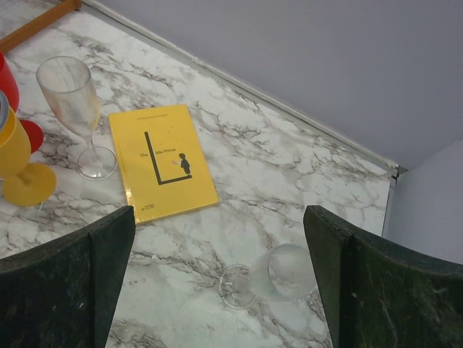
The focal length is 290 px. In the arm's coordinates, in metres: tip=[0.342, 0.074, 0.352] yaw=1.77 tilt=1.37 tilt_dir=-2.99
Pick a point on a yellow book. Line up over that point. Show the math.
Yellow book: at (166, 177)
Spot straight below the gripper: (174, 286)
Error right in the image ≈ -0.029 m
Error up in the image ≈ 0.175 m
Image right, in the arm's axes = (cos(yaw), sin(yaw)) = (cos(1.77), sin(1.77)) = (-0.198, 0.980)
Image up, in the arm's axes = (-sin(yaw), cos(yaw)) = (-0.980, -0.198)
Move = error right × image right + error up × image up = -0.029 × (-0.198, 0.980) + 0.175 × (-0.980, -0.198) = (-0.166, -0.063) m
New position = tip + move = (0.342, 0.074) + (-0.166, -0.063) = (0.176, 0.011) m
Distance to move = √((-0.166)² + (-0.063)²) = 0.178 m
Already lined up (within 0.02 m)? 0.178 ≥ 0.02, so no
